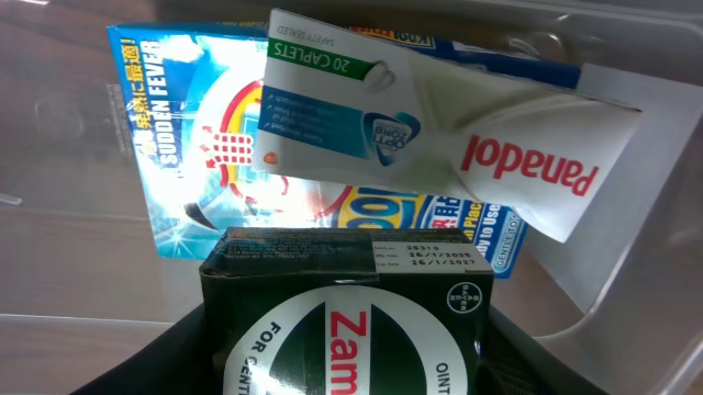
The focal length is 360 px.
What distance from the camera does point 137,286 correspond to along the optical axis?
0.692ft

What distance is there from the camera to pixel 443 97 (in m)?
0.11

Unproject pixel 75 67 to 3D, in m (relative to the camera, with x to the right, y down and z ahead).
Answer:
(-0.120, -0.056, 0.155)

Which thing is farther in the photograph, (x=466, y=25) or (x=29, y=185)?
(x=29, y=185)

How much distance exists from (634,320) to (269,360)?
271 mm

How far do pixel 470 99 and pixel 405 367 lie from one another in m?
0.08

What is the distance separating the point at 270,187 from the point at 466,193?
75 mm

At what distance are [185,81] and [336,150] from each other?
0.200 ft

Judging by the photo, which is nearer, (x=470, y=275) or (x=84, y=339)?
(x=470, y=275)

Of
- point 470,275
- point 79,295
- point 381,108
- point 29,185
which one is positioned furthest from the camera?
point 79,295

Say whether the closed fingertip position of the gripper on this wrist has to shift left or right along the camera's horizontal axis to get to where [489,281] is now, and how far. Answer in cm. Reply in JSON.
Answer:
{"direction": "right", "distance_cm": 2.9}

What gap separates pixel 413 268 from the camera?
0.07 m

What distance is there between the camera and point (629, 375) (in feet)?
0.87

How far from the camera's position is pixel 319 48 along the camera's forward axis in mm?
103

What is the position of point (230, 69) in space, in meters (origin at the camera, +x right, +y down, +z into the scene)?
(-0.041, -0.044, 0.124)

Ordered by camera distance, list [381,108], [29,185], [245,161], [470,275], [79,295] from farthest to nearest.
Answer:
[79,295], [29,185], [245,161], [381,108], [470,275]

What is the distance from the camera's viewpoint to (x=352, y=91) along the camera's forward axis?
10.8 centimetres

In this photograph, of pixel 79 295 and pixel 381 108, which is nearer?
pixel 381 108

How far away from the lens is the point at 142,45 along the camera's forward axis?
0.12m

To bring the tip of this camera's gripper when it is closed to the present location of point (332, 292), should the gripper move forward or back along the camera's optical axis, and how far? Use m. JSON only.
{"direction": "back", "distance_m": 0.023}

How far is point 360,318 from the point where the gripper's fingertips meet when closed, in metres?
0.02

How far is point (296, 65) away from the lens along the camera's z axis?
105mm

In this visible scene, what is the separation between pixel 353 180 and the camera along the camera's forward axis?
0.12 m

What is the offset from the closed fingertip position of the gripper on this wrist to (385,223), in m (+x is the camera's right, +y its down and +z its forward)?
(0.015, -0.024, 0.051)

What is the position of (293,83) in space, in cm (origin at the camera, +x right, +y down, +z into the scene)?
(-1.6, -3.4, 10.7)
